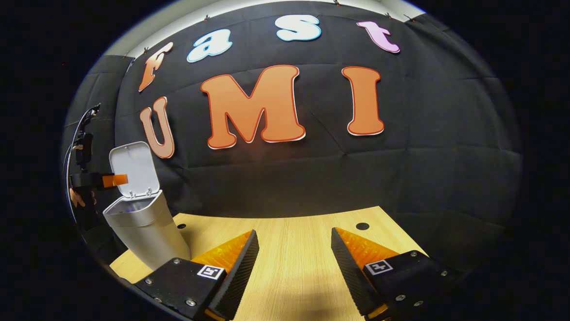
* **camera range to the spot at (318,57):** 45.1 cm
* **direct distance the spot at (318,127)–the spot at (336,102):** 11.8 cm
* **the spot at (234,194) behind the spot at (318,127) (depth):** 9.8 cm
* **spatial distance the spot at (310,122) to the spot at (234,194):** 44.0 cm
